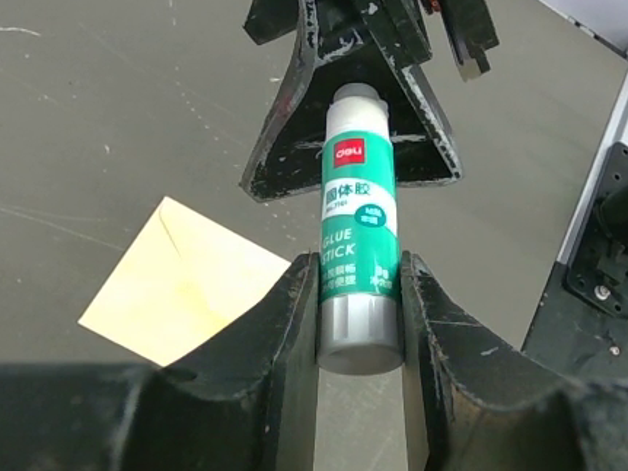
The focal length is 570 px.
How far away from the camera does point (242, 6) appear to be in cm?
54.7

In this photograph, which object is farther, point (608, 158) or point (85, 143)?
point (608, 158)

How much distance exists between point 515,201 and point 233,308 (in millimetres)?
288

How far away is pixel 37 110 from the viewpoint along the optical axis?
0.46m

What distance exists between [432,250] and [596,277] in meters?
0.17

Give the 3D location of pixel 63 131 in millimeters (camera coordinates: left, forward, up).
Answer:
(196, 456, 82)

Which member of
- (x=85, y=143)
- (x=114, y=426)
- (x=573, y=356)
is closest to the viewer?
(x=114, y=426)

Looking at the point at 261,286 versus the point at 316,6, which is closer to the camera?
the point at 316,6

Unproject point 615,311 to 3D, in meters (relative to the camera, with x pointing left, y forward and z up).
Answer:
(-0.278, 0.509, -0.070)

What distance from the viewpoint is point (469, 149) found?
0.55 m

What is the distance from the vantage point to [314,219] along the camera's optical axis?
47.9 cm

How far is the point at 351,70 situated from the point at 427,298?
74 mm

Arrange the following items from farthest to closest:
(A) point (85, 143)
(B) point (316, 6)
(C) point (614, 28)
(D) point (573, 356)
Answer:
(C) point (614, 28) → (D) point (573, 356) → (A) point (85, 143) → (B) point (316, 6)

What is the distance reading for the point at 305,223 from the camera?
0.48 m

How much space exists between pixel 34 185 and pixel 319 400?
0.26m

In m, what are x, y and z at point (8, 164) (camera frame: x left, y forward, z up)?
(0.227, 0.436, 0.054)

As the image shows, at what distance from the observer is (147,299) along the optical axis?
42.2 cm

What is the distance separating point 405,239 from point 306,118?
0.33m

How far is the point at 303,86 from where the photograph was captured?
0.509ft

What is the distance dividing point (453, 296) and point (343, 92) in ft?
1.15

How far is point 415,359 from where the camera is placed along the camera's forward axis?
103 millimetres

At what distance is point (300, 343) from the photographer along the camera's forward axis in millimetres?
101

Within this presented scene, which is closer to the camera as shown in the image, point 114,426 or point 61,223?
point 114,426
